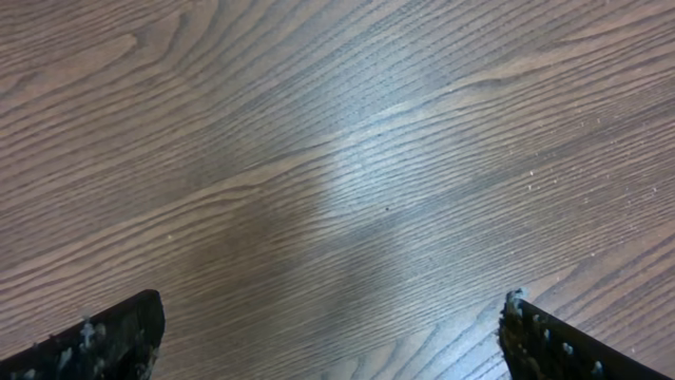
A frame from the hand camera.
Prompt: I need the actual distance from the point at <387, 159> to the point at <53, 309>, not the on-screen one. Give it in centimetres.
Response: ~26.9 centimetres

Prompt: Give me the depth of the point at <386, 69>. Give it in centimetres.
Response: ~24.9 centimetres

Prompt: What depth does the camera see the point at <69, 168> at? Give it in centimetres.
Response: ~24.5 centimetres

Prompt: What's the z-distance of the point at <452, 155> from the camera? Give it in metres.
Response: ~0.254 metres

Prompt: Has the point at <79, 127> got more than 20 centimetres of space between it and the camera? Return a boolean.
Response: True

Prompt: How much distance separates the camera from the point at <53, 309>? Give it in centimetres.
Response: ~24.9 centimetres

